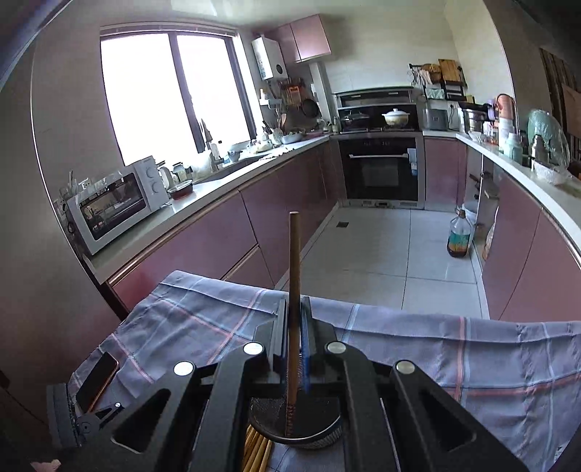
Which is the closer of the two, point [150, 249] or point [240, 104]?

It's point [150, 249].

I need to know which is nearer the camera, point [353, 378] or point [233, 122].

That would be point [353, 378].

What's the distance to point [350, 334] from the camera position?

28.8 centimeters, roughly.

Estimate the camera's range to point [449, 300].

Roughly 107.0 centimeters.

